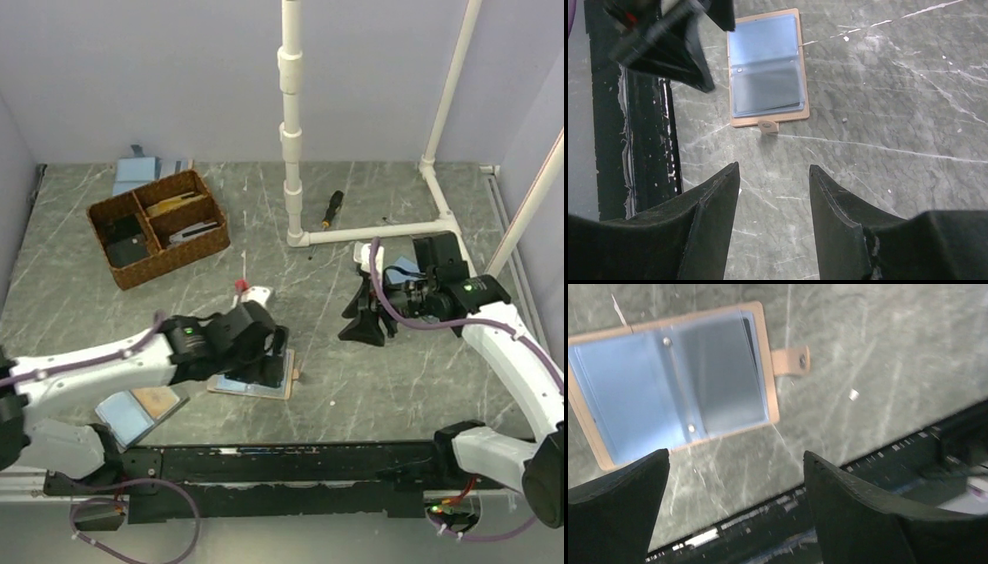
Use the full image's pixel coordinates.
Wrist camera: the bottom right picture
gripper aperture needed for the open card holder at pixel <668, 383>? 10.5cm.
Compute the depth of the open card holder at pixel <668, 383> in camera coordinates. 20.2cm.
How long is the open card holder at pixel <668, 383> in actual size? 16.2cm.
